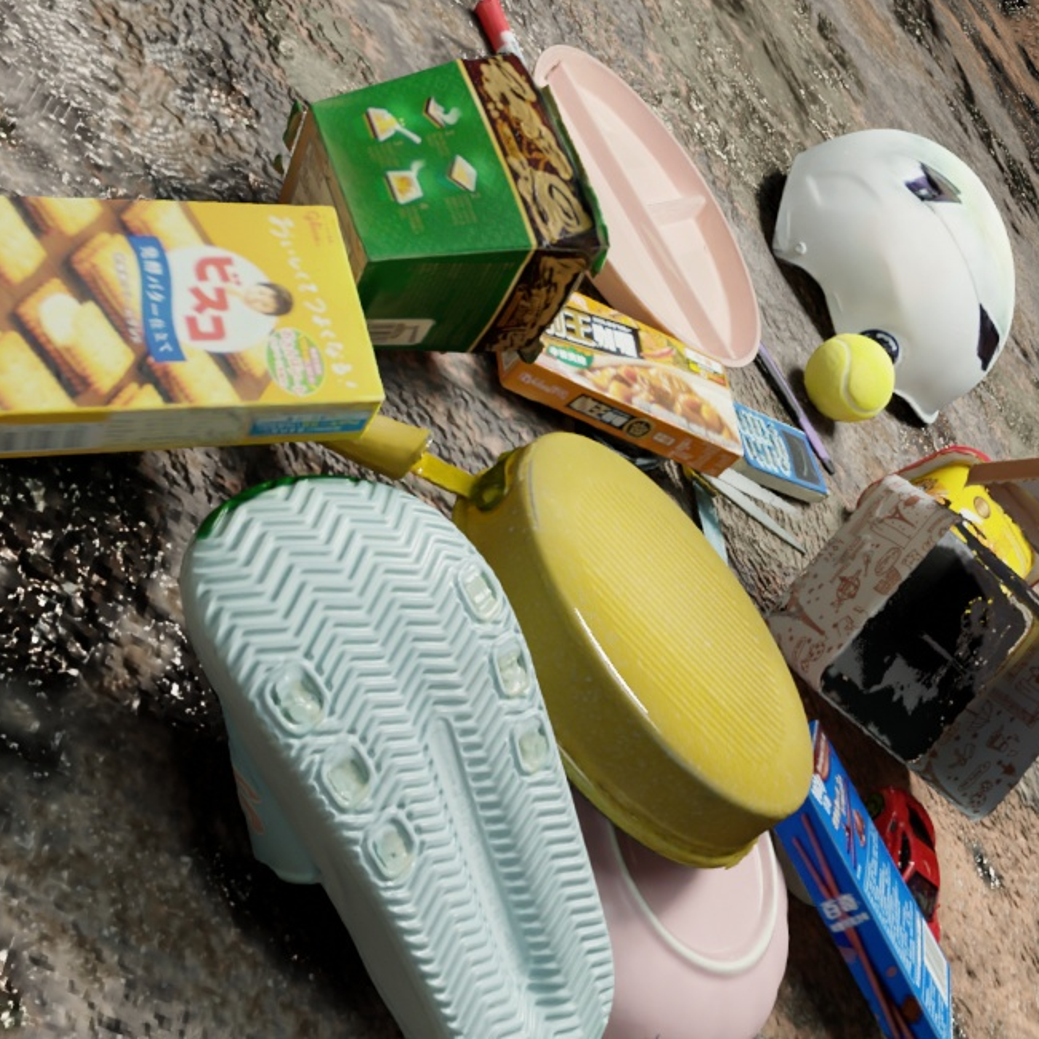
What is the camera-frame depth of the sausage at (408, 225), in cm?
73.5
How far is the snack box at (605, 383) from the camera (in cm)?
80.2
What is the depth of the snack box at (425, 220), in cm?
65.6
